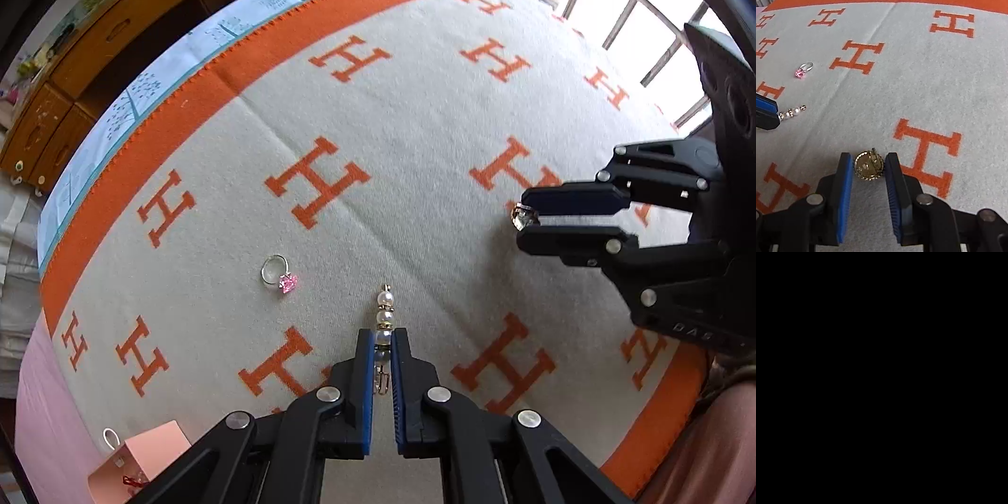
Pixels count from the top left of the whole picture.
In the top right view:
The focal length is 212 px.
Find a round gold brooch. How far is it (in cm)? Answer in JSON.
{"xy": [869, 166], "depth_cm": 12.5}
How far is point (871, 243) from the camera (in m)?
0.10
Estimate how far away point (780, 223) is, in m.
0.07
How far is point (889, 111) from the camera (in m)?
0.16
